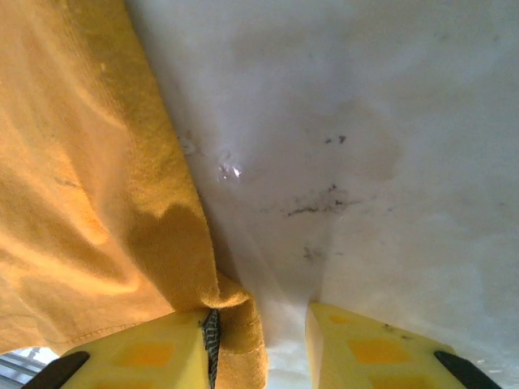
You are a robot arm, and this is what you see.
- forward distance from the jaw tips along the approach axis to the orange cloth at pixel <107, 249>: 1.6 cm
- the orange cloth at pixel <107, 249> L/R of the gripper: left
